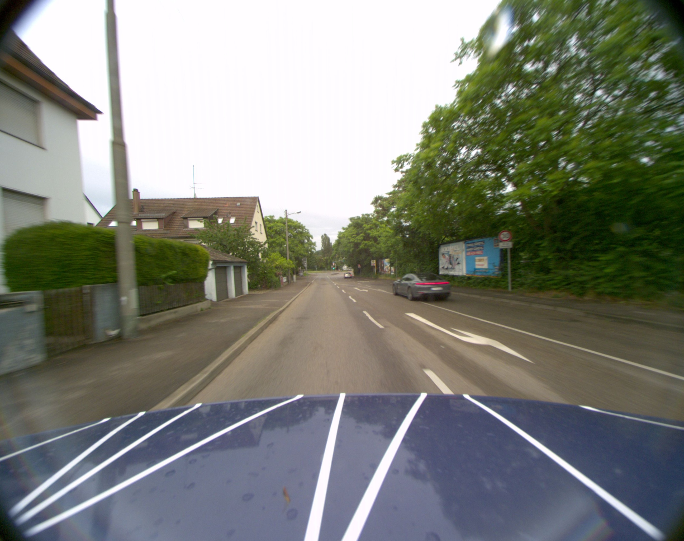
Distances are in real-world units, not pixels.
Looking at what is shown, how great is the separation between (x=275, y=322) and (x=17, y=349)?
530cm

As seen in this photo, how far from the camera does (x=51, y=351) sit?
13.9 ft

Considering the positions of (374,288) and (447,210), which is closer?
(447,210)

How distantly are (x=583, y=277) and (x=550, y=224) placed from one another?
7.99 feet

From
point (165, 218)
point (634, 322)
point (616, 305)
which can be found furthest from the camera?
point (165, 218)

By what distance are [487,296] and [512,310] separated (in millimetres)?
3115

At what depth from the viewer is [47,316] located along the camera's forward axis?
4.25 meters

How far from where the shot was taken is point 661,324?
6012mm

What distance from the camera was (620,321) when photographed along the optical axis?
6531mm

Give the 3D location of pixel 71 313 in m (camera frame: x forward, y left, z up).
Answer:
(4.80, 5.44, -0.79)

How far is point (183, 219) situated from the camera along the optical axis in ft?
94.7

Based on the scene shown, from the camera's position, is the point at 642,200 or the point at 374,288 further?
the point at 374,288

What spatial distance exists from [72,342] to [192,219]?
91.3 ft

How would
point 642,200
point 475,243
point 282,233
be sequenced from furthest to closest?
point 282,233, point 475,243, point 642,200

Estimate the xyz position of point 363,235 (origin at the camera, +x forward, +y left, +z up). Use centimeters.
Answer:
(4207, -350, 662)

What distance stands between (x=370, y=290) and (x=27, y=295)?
17452 millimetres

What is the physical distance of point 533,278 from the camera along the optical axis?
1060cm

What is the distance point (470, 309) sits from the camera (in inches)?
382

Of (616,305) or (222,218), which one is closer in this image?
(616,305)

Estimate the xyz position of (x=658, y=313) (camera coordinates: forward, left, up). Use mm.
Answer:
(6796, -8918, -1154)

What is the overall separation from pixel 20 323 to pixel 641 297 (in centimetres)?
1475

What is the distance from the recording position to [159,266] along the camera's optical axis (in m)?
6.91

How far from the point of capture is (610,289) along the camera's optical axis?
8022mm
